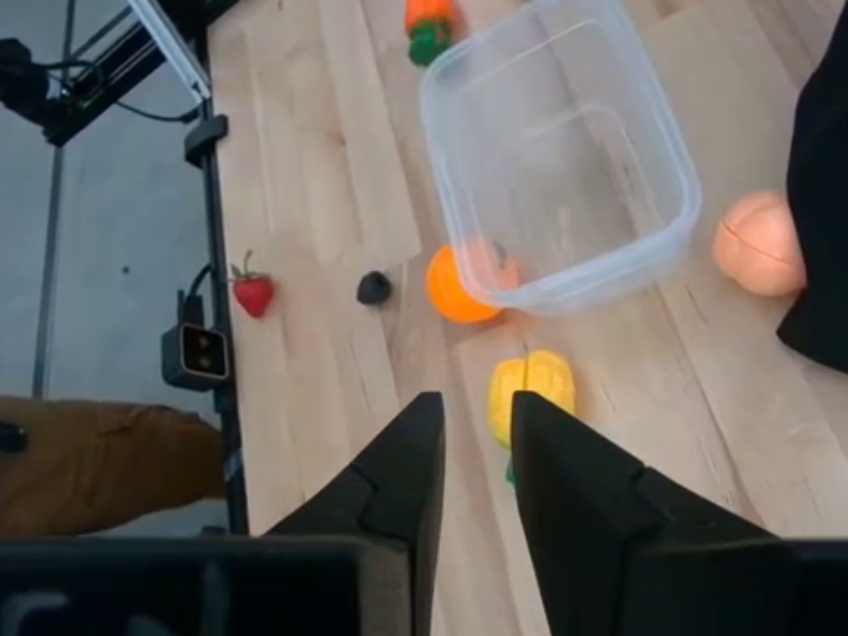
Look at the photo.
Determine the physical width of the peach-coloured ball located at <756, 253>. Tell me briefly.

The peach-coloured ball located at <756, 253> measures 3.9 cm across.

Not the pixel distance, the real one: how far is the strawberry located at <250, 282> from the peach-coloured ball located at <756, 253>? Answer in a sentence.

Measured in 3D, the distance from the strawberry located at <250, 282> to the peach-coloured ball located at <756, 253> is 36.9 cm.

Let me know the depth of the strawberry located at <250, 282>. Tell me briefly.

The strawberry located at <250, 282> sits 48.4 cm from the camera.

